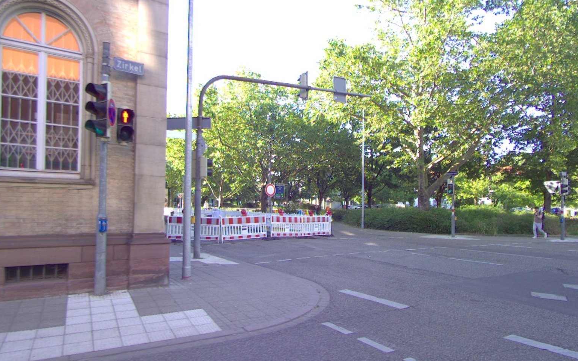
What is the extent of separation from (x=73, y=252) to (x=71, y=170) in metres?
1.33

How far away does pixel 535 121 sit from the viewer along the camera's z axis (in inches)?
1174

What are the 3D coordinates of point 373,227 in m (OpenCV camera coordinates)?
(5.59, 3.06, 25.13)

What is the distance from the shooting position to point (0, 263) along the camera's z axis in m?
5.28

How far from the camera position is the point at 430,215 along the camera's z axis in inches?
903

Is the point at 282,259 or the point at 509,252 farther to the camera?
the point at 509,252

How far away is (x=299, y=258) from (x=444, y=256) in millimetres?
4353

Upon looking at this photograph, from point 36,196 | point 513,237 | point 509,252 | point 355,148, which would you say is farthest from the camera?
point 355,148

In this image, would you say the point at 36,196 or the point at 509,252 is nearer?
the point at 36,196

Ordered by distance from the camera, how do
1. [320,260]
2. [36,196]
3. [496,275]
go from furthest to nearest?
1. [320,260]
2. [496,275]
3. [36,196]

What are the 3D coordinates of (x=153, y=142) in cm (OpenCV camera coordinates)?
(-243, -65, 658)

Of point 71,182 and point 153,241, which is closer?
point 71,182

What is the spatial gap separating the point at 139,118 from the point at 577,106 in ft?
75.9

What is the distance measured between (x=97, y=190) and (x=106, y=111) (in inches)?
49.5

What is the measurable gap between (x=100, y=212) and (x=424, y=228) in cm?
2073

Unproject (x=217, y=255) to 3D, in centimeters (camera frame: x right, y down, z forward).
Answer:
(-215, 214, 1093)

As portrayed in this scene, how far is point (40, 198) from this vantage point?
222 inches

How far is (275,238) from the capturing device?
50.9 feet

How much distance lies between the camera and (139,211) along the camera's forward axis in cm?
643

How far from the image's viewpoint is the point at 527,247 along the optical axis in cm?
1445

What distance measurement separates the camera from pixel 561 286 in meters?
7.21

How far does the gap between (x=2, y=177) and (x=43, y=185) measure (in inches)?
20.8

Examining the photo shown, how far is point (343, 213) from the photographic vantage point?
33827mm
